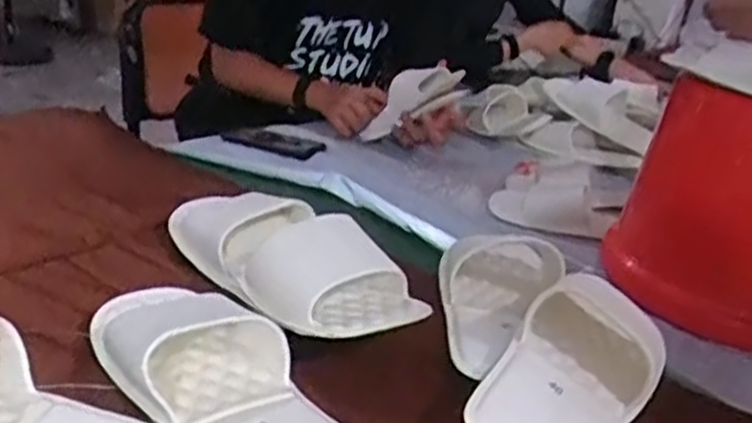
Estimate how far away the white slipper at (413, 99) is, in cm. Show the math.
Edges: (359, 133), (460, 81)
True size parallel to the image plane ≈ 18.8 cm
Apparent size = √((460 − 359)² + (133 − 81)²) = 114 px
Focal length ≈ 760 px
Depth = focal length × true size / apparent size = 760 × 18.8 / 114 = 125.3 cm
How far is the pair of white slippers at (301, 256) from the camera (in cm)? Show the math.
Edges: (202, 198), (400, 326)
True size parallel to the image plane ≈ 18.5 cm
Apparent size = √((400 − 202)² + (326 − 198)²) = 236 px
Depth = focal length × true size / apparent size = 760 × 18.5 / 236 = 59.6 cm
